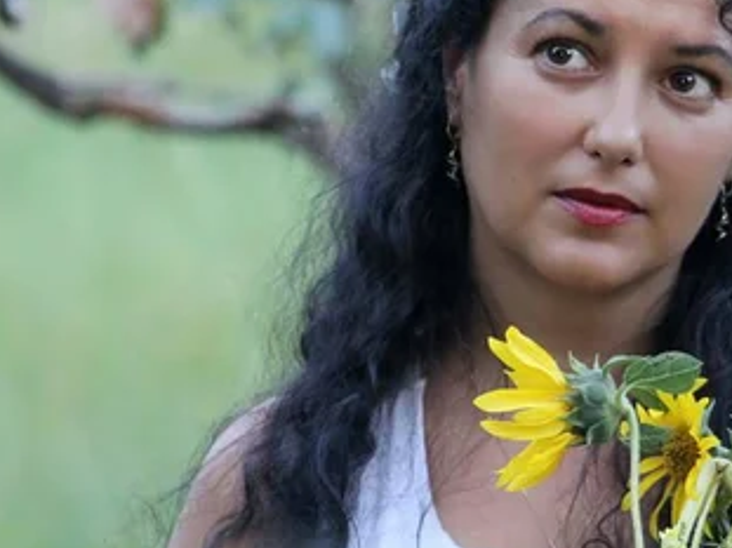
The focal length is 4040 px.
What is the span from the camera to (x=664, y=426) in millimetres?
3140

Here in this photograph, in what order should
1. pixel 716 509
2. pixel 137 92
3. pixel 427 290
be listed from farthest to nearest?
1. pixel 137 92
2. pixel 427 290
3. pixel 716 509

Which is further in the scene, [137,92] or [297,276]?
[137,92]

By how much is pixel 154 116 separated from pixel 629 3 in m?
2.68

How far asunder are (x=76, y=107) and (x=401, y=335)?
2344 mm

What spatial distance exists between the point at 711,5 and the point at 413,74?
40 cm

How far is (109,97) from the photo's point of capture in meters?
5.99

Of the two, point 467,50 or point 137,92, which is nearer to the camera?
point 467,50

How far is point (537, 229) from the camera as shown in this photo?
342 cm

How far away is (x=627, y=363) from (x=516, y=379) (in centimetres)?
9

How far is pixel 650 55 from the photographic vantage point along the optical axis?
3.37m

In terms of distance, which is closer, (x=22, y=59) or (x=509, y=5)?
(x=509, y=5)

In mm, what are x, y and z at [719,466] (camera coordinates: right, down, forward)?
(268, 147, 3065)

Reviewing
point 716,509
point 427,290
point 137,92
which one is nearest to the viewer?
point 716,509

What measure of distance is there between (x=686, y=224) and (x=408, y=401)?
1.24ft

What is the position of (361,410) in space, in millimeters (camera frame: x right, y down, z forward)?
(-4, 123, 3643)

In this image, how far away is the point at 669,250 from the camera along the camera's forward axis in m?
3.45

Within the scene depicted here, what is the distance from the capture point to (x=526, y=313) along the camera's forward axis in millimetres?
3598

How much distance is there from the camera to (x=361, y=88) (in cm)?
432

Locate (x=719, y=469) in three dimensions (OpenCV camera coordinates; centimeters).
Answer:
(27, 15, 307)

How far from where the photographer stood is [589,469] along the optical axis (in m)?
3.55

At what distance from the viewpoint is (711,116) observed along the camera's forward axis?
3416 millimetres

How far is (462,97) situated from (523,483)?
2.06 ft
